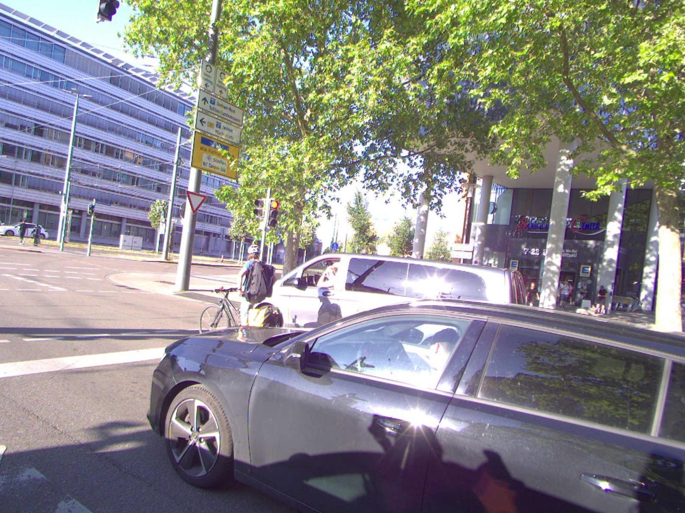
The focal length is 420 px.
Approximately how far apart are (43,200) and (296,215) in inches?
2082

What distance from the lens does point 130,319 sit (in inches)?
327

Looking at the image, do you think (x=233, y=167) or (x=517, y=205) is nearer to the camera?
(x=233, y=167)

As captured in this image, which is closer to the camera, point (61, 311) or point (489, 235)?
point (61, 311)

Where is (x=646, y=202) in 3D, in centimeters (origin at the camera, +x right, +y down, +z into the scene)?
(2774, -470, 4038)

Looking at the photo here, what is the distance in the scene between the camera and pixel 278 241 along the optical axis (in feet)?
51.7

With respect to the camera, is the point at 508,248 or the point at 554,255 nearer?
the point at 554,255

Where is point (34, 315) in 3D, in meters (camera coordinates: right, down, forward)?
(-5.62, 1.03, 7.40)

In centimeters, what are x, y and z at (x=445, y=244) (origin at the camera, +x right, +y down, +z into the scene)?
(1295, -147, 5451)

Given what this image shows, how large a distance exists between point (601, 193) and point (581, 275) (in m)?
23.2

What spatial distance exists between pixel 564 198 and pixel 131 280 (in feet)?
71.8

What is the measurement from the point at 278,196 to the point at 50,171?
52165mm

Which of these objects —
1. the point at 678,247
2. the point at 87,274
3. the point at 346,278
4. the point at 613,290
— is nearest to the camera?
the point at 346,278

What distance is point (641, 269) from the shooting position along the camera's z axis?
112ft

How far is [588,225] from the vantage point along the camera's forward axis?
3258 centimetres

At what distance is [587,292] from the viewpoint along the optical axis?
31306mm

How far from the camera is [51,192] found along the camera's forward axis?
176 feet

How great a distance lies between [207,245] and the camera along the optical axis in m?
78.7

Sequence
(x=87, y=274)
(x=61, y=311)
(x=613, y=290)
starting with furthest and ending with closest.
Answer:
1. (x=613, y=290)
2. (x=87, y=274)
3. (x=61, y=311)

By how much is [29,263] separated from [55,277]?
4.57 metres

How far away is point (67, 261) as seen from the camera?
69.6 feet

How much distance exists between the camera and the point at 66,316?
768 centimetres

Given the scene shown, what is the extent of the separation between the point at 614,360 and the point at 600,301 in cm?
2991
